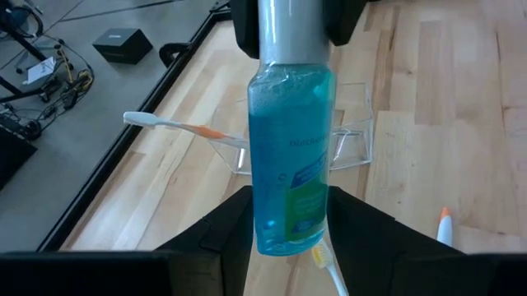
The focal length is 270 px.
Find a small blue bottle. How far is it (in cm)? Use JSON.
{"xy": [291, 85], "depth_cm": 7.8}
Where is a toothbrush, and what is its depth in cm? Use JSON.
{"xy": [145, 119], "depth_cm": 25.8}
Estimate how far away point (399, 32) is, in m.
0.435
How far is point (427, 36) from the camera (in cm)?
41.1
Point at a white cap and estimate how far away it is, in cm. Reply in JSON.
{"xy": [293, 38], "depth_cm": 7.6}
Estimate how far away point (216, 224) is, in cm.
7.2
